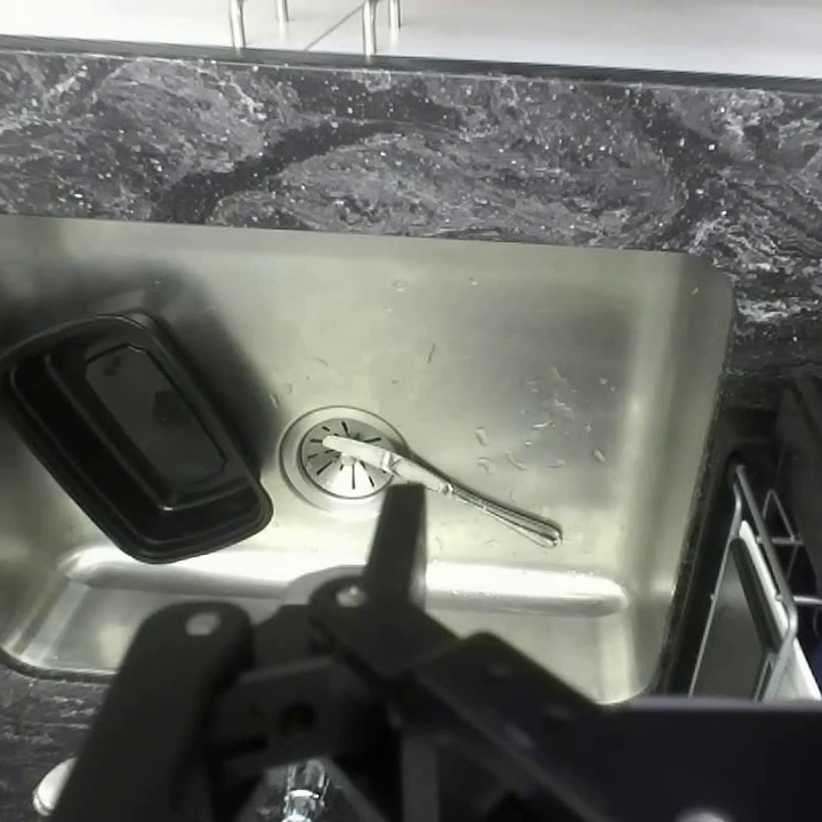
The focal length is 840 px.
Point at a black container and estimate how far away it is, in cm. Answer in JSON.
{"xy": [126, 429], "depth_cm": 70.6}
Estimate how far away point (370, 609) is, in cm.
11.2
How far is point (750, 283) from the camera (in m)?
0.463
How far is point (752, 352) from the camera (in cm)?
48.7
